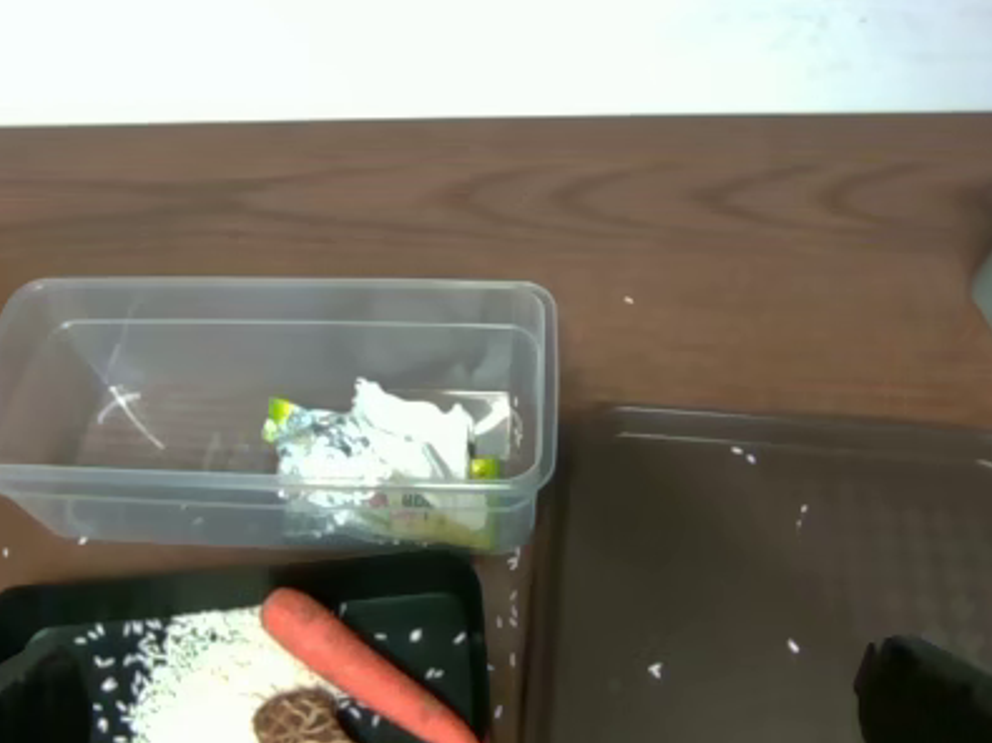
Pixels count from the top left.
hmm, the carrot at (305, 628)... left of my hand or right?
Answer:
Left.
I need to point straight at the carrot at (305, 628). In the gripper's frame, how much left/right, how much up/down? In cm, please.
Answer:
Left: 8.8 cm and down: 22.2 cm.
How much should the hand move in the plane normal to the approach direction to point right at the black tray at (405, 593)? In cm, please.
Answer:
Left: 3.9 cm and down: 22.8 cm.
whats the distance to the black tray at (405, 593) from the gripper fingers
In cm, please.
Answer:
37.1 cm.
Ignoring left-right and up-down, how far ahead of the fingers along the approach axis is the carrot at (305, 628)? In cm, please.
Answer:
25.5 cm.
